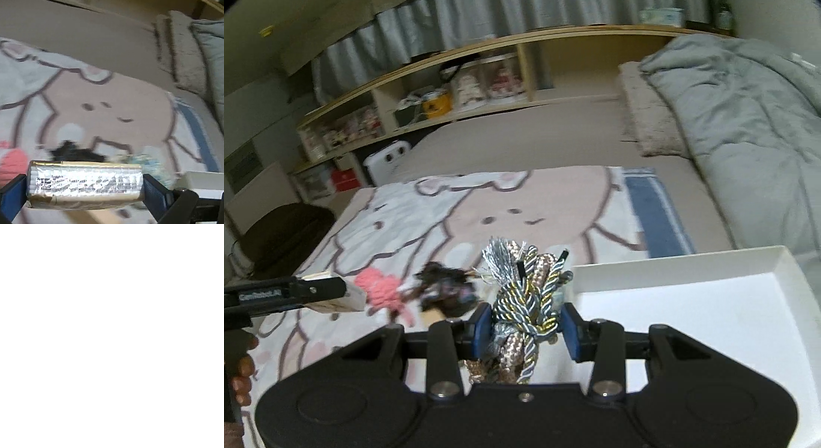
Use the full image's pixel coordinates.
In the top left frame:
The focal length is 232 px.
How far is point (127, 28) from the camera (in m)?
0.939
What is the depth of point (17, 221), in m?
0.260
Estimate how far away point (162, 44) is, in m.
0.891
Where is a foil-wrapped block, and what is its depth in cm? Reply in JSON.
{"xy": [85, 185], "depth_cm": 12.5}
